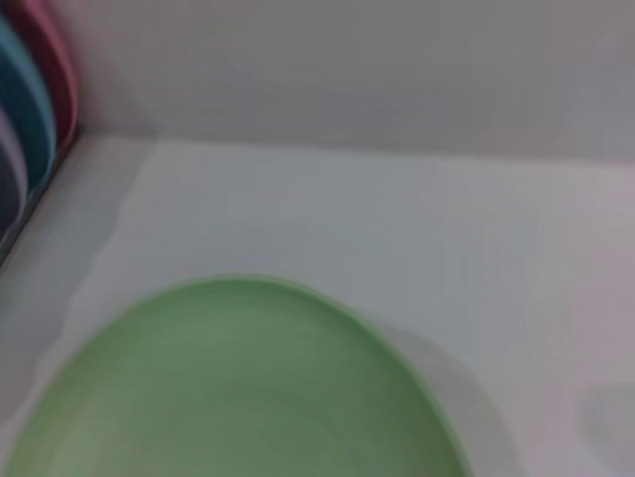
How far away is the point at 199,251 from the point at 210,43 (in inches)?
4.90

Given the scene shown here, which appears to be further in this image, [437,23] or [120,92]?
[120,92]

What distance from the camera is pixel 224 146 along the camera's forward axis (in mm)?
419

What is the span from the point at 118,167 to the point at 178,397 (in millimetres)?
212

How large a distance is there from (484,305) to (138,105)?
0.268 meters

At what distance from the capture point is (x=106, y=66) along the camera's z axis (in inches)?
15.45

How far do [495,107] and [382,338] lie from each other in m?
0.154

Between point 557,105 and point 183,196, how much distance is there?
23.5cm

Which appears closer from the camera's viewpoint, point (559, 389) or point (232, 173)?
point (559, 389)

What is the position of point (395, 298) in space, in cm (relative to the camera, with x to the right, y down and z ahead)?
(3.8, 3.2, 32.2)

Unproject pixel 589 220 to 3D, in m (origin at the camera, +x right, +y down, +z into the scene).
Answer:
(0.144, -0.011, 0.328)

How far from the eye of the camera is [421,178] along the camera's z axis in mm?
369

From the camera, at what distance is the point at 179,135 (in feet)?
1.416

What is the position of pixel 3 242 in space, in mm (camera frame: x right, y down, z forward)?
(-209, 2, 396)

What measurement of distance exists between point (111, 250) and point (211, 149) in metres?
0.097

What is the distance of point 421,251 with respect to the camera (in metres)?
0.337

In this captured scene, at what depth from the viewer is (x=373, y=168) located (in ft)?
1.252

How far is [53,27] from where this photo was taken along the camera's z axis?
345mm

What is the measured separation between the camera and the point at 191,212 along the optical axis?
38.9cm

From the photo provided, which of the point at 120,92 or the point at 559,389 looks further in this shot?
the point at 120,92

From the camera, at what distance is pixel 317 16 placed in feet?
1.077
